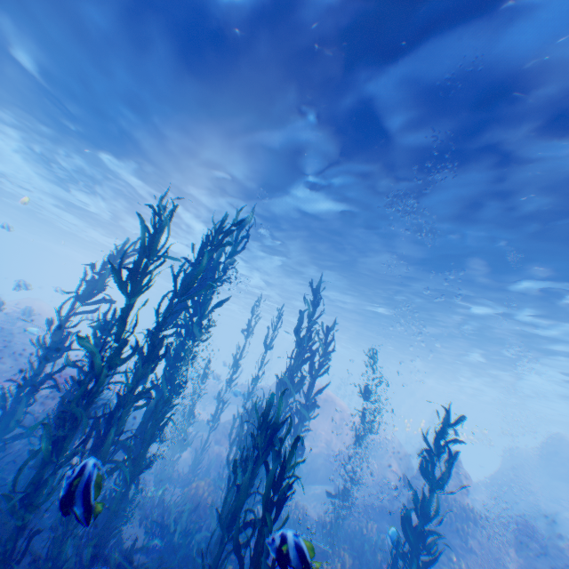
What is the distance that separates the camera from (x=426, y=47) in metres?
5.95

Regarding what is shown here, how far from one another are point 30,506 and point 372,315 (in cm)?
2471

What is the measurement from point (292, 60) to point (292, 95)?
95 cm

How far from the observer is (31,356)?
1684cm

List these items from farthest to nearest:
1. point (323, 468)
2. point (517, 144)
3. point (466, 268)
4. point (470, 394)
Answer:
point (470, 394)
point (323, 468)
point (466, 268)
point (517, 144)

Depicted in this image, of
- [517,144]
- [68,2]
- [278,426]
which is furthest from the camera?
[68,2]

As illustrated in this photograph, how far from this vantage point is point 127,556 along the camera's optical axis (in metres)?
5.25

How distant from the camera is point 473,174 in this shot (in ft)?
27.7

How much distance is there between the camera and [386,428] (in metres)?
22.8

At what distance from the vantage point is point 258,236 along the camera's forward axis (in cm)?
1806

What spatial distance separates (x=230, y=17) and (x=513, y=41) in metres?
6.00

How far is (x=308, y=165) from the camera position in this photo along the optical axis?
10.5m

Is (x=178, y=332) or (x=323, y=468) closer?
(x=178, y=332)

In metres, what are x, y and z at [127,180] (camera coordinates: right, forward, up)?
(-9.41, 17.06, 6.21)

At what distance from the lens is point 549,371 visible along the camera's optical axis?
23.5 meters

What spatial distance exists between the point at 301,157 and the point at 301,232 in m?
5.63

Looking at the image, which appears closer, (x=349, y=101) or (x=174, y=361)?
(x=174, y=361)

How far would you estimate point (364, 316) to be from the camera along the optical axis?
2738cm

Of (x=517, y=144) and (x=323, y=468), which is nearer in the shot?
(x=517, y=144)

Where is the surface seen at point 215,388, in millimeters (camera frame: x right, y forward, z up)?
(-6694, 27641, -10063)

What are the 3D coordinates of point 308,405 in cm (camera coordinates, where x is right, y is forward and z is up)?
(80, 969, -413)

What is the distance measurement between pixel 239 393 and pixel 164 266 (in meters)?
28.6

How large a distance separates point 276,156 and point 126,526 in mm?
12132
